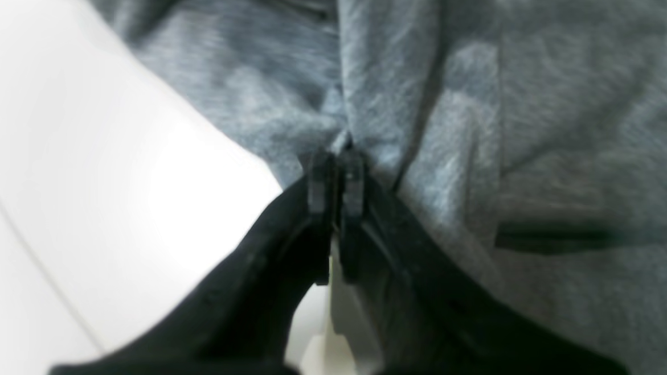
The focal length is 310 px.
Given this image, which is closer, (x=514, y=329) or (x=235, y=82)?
(x=514, y=329)

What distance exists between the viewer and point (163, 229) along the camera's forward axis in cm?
12.7

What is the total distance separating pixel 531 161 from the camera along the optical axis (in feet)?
0.388

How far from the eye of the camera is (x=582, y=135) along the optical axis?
118 mm

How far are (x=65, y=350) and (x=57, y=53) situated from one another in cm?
12.5

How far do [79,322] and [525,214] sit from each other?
18.3cm

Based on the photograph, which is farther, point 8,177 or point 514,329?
point 8,177

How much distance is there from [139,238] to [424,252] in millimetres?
116

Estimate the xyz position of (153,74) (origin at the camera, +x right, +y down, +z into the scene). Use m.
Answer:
(-0.075, -0.047, 0.130)

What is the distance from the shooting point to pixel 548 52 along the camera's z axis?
0.395 feet

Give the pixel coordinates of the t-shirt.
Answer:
(537, 112)

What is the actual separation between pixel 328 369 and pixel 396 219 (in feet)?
0.249

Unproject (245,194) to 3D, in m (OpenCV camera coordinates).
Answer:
(-0.036, 0.003, 0.126)

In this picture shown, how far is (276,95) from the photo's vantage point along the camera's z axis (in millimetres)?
122

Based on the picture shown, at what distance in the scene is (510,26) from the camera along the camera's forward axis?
0.121 metres

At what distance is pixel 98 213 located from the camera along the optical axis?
0.129 metres

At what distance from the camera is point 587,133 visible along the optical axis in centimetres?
11.8
